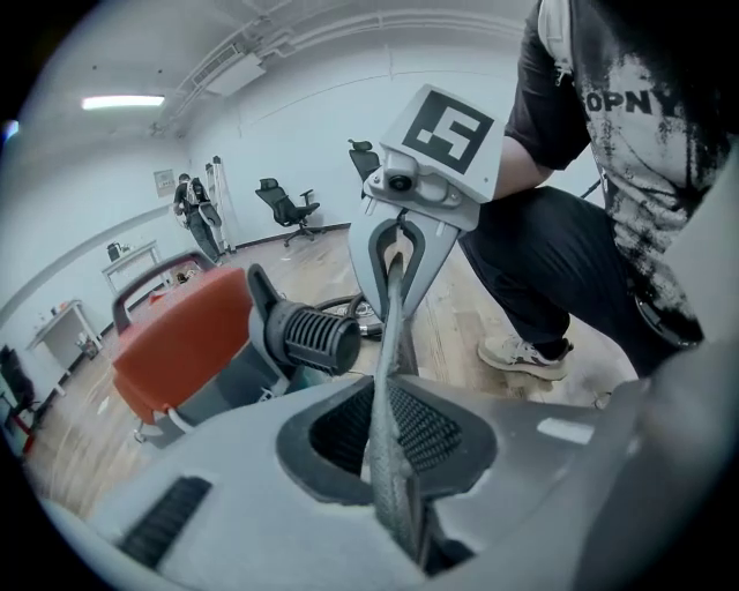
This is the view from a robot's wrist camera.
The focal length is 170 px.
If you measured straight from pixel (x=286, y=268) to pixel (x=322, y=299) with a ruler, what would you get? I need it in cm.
~83.3 centimetres.
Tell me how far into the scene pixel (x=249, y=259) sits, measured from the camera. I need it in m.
~2.215 metres.
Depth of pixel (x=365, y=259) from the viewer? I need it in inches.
~5.6 inches.
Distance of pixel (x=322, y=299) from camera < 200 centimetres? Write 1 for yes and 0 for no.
1
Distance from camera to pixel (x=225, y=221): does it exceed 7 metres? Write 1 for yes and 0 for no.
0
